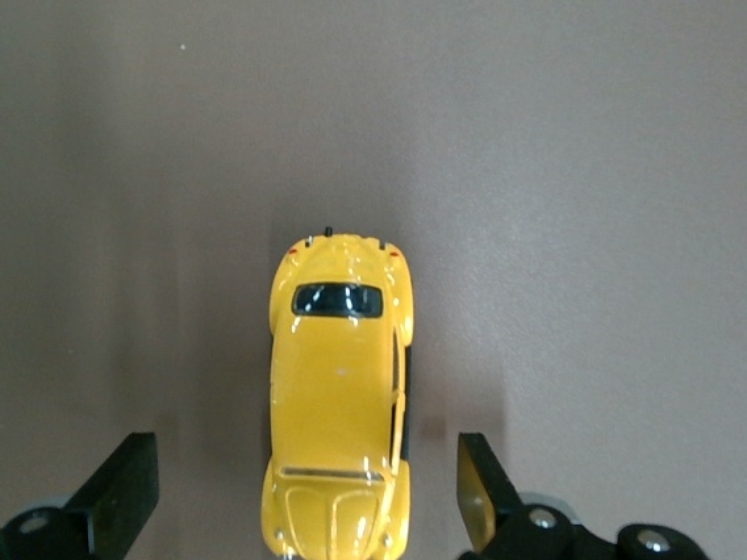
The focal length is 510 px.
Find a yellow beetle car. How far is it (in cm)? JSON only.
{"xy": [334, 501], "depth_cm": 14.4}
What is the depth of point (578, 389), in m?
0.17
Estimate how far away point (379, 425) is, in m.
0.14
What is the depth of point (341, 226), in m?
0.18
